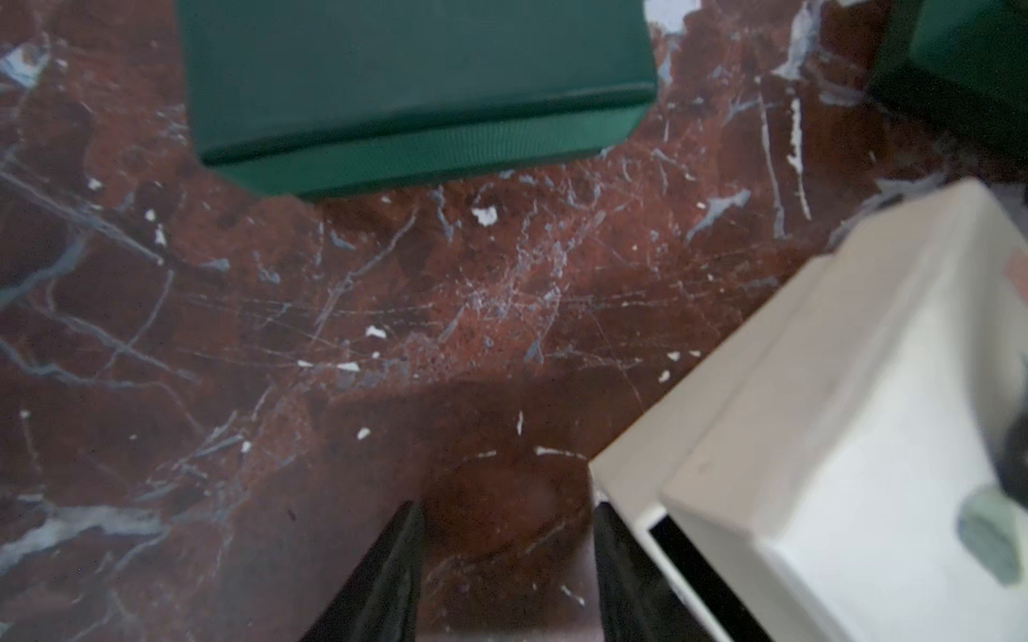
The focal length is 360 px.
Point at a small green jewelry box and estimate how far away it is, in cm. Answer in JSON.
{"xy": [344, 97], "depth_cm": 6.3}
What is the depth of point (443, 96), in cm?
6.4
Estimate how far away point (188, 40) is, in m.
0.061
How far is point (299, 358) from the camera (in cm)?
9.7
